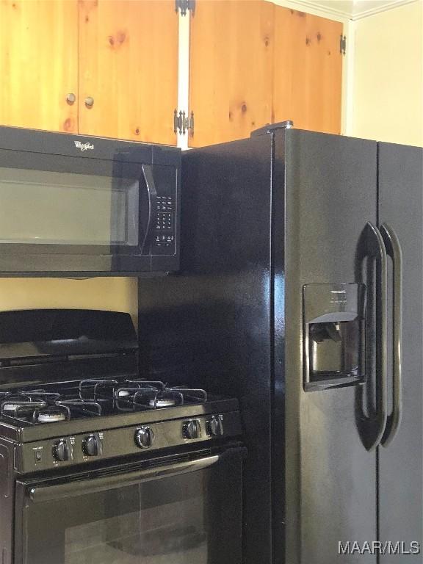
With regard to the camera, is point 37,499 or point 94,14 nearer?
point 37,499

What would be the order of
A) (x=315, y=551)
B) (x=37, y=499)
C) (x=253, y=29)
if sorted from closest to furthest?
(x=37, y=499), (x=315, y=551), (x=253, y=29)

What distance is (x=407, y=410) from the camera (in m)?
2.08

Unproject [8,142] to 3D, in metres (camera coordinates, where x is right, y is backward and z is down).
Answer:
(-0.49, -1.80, -0.34)

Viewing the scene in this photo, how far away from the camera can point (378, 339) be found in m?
1.98

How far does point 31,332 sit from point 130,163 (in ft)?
1.86

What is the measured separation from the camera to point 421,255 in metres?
2.12

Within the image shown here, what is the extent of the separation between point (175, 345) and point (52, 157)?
65 centimetres

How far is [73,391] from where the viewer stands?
6.90ft

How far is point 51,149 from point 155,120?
40 centimetres

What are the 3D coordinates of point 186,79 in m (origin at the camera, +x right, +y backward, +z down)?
(-0.08, -2.23, -0.61)

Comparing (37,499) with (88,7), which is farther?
(88,7)

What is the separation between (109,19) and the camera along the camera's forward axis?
2.06 meters

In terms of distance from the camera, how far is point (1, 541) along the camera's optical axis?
1.60 metres

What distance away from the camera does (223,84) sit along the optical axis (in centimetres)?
232

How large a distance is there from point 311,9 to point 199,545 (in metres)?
1.78

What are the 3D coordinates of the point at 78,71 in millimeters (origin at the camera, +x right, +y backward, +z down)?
(-361, -2004, -569)

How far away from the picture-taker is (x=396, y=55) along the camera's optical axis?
2611mm

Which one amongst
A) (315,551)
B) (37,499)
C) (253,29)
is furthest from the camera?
(253,29)

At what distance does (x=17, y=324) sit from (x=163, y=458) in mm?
630

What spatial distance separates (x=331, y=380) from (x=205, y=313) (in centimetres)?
39

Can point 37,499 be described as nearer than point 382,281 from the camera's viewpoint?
Yes

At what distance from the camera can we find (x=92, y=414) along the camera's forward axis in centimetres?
174
